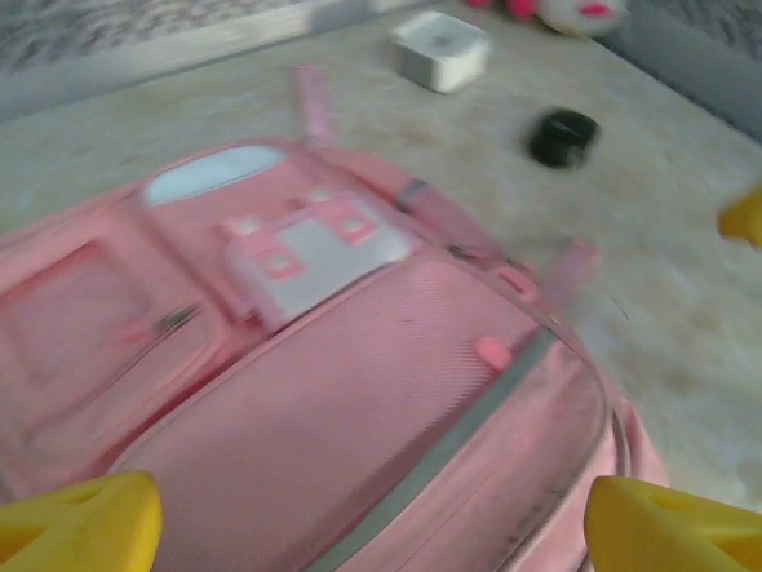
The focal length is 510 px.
How far does the arm still need to advance before the fingertips are even with the backpack located at (351, 426)? Use a full sentence.
Only counting the approach direction, the backpack located at (351, 426) is forward of the fingertip plane by 11.4 centimetres.
How far does the backpack located at (351, 426) sit to either side of the jaws? Use a full sentence.
The horizontal offset in the image from the tool tip to the backpack located at (351, 426) is 0.9 centimetres to the left.
